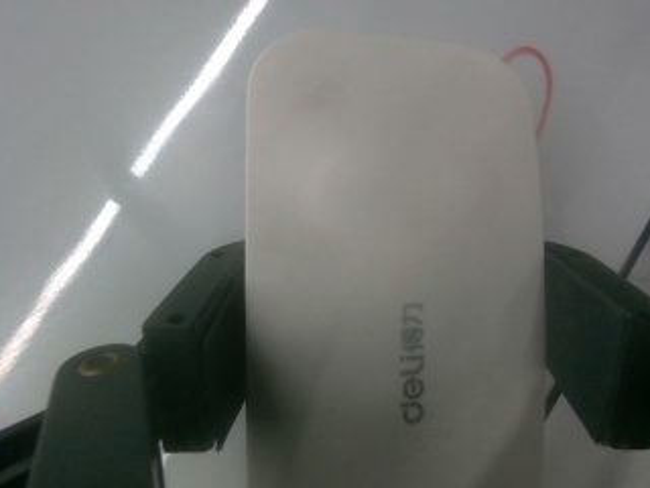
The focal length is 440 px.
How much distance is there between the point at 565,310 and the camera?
0.259 ft

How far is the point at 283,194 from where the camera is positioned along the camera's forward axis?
0.081 metres

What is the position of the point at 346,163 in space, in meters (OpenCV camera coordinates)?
(0.004, -0.015, 0.082)

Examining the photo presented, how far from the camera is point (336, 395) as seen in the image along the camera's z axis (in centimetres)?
7.9

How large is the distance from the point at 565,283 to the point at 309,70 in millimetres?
63

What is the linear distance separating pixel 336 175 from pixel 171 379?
0.044 meters

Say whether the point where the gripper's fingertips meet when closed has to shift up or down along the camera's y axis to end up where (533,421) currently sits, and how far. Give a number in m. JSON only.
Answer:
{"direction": "down", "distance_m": 0.027}

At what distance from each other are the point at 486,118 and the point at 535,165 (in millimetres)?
14

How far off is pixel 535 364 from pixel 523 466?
1.9 centimetres

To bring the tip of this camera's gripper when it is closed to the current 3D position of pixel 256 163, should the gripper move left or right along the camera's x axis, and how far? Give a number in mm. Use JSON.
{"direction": "left", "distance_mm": 28}

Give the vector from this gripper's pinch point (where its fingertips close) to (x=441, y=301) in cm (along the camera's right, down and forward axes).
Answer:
(0.6, 0.3, -3.2)

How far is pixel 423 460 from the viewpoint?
7.9 centimetres

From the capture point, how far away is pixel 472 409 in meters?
0.081

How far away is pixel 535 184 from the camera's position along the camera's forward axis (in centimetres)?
8.6

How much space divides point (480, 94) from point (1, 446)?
99 millimetres

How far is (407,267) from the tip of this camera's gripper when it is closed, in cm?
3.2

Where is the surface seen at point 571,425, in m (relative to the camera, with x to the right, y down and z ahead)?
(0.080, 0.059, 0.138)

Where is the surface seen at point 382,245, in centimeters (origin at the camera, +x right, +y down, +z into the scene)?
(1.1, 0.0, 8.1)

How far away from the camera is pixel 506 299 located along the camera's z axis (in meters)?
0.083

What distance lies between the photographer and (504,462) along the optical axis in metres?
0.081

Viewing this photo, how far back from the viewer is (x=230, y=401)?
8.0 centimetres

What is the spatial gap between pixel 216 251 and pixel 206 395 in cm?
3.4
